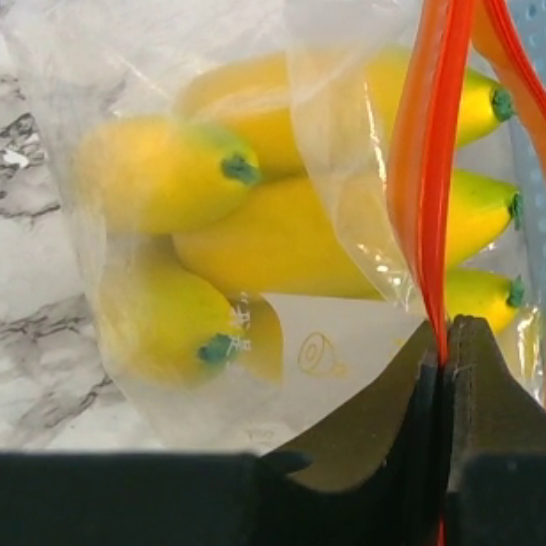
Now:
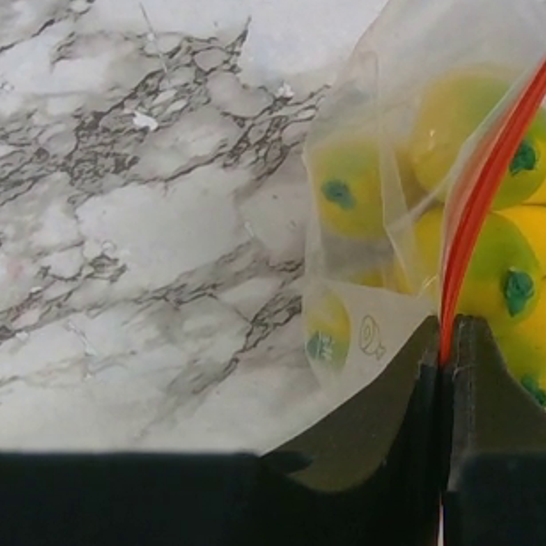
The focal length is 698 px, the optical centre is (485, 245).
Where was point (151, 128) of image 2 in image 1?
[21, 165]
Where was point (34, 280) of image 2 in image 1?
out of view
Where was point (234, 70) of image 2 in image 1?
[110, 117]
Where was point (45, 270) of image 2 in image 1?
out of view
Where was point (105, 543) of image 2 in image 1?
on the gripper
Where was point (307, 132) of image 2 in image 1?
hidden
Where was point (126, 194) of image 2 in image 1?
out of view
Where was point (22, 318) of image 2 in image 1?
out of view
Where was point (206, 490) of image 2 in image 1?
on the gripper
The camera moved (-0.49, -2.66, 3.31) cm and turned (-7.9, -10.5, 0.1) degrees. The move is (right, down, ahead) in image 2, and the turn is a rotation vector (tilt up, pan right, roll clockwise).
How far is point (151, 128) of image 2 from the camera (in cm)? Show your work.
Same point in image 1: (21, 165)
Lens distortion: too large to triangulate
Depth ≈ 26.9 cm
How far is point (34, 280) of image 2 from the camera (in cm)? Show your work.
Same point in image 1: out of view, so can't triangulate
Depth ≈ 25.5 cm
